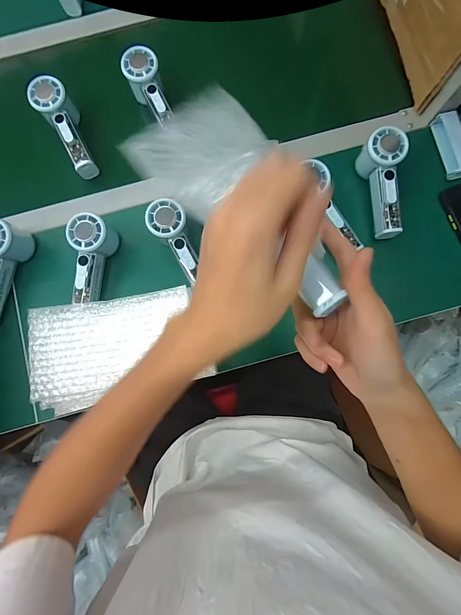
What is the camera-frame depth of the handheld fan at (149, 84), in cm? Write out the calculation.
Edge pixels: (133, 45), (153, 121)
True span across the line of sight ≈ 12.9 cm
Span in the image = sqrt((153 - 133)^2 + (121 - 45)^2) = 79 px
Focal length ≈ 300 px
Distance from the camera = focal length * true span / span in the image = 300 * 12.9 / 79 = 49.0 cm
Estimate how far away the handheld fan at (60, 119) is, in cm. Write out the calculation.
Edge pixels: (35, 77), (99, 174)
True span across the line of sight ≈ 19.1 cm
Span in the image = sqrt((99 - 35)^2 + (174 - 77)^2) = 116 px
Distance from the camera = focal length * true span / span in the image = 300 * 19.1 / 116 = 49.4 cm
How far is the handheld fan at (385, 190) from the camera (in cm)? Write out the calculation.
Edge pixels: (386, 126), (377, 240)
True span across the line of sight ≈ 17.2 cm
Span in the image = sqrt((386 - 377)^2 + (240 - 126)^2) = 114 px
Distance from the camera = focal length * true span / span in the image = 300 * 17.2 / 114 = 45.3 cm
